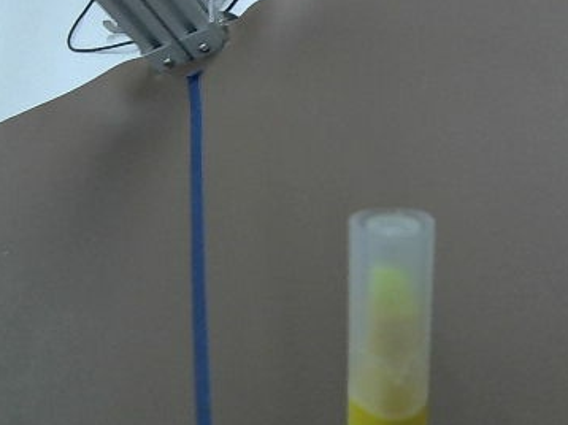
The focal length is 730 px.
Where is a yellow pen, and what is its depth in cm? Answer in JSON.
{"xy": [389, 240], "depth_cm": 14.3}
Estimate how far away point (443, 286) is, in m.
0.399
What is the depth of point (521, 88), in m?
0.451
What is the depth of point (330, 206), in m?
0.461
